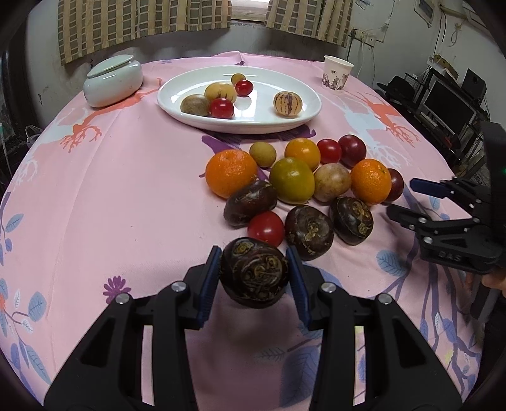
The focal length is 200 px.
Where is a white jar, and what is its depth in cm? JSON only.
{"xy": [114, 79], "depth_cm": 24.0}
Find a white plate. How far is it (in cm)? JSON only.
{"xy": [255, 116], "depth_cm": 25.8}
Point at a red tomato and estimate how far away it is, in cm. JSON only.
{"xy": [266, 227], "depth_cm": 13.6}
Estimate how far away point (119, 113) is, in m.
0.247
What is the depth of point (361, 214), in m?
0.151
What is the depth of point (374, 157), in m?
0.247
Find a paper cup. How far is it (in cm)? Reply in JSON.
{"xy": [336, 69], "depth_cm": 33.3}
